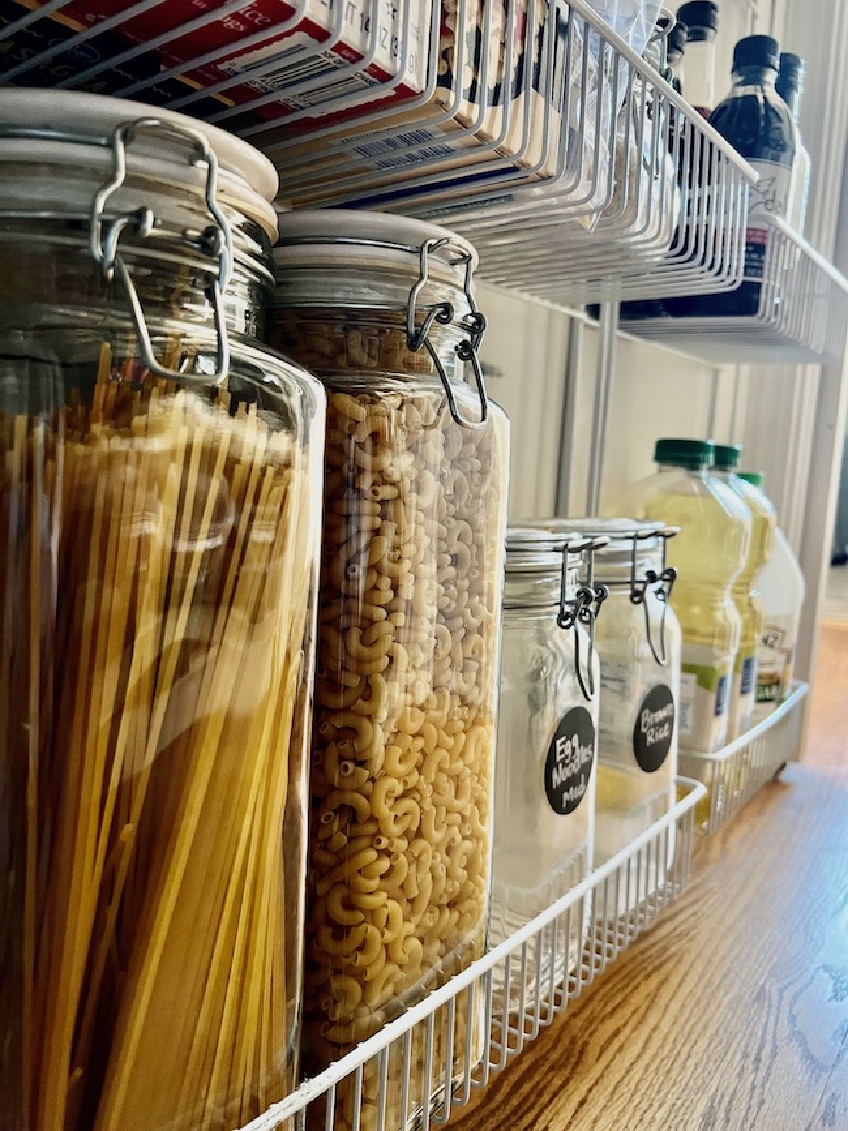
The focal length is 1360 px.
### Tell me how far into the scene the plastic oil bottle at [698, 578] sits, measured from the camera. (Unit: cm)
98.4 centimetres

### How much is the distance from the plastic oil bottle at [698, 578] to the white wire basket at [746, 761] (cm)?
14.3 centimetres

